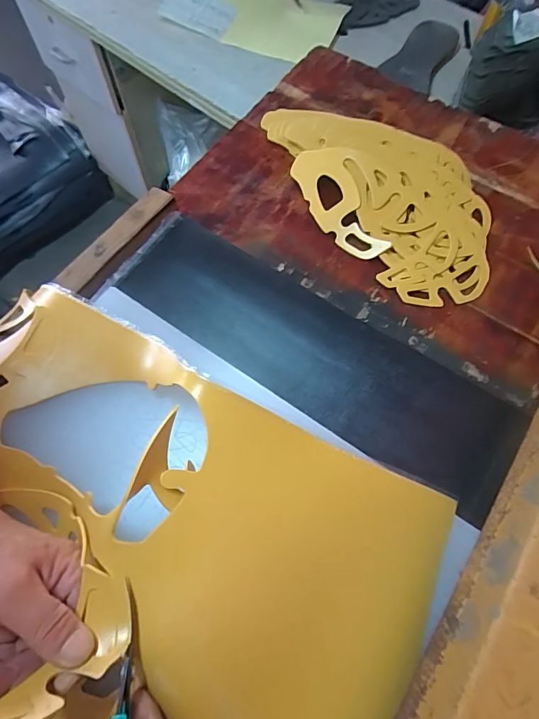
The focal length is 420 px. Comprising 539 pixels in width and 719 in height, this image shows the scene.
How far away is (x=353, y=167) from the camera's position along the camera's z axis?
495mm

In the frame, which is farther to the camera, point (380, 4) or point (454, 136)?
point (380, 4)

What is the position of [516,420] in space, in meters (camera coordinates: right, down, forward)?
(0.244, 0.060, 0.416)

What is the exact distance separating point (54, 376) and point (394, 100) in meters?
0.563

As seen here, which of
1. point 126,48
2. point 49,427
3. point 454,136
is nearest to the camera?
point 49,427

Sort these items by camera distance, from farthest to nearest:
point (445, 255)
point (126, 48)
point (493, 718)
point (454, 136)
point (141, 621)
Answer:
point (126, 48) > point (454, 136) > point (445, 255) > point (141, 621) > point (493, 718)

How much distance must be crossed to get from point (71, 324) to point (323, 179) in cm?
33.1

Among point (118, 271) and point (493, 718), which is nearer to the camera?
point (493, 718)

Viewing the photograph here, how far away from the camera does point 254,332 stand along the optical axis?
450mm

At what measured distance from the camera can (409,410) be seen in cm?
41.8

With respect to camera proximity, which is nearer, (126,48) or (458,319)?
(458,319)

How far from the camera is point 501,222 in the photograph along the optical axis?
0.505m

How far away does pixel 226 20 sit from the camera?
2.761ft

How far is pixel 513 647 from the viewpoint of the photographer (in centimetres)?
25.4

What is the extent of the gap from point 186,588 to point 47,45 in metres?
1.281

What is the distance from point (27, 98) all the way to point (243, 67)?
3.643ft

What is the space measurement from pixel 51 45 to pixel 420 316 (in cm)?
113.2

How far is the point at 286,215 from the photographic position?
0.518 metres

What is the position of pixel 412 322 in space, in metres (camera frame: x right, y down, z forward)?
(0.155, -0.040, 0.457)

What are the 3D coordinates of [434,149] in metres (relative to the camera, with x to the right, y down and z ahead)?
(0.205, -0.261, 0.525)

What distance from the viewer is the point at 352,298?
47.2 centimetres

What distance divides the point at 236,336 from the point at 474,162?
15.22 inches

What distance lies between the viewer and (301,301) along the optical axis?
0.471 meters
